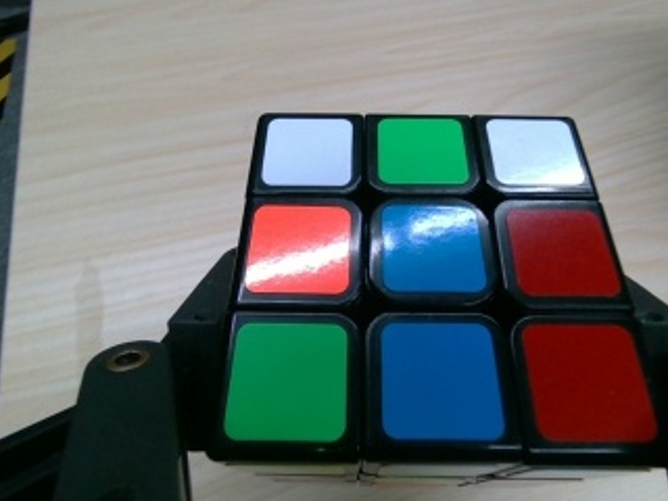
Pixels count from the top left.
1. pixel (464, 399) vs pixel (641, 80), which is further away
pixel (641, 80)
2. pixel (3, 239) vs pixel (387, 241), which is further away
pixel (3, 239)
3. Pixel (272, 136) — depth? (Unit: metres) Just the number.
0.090
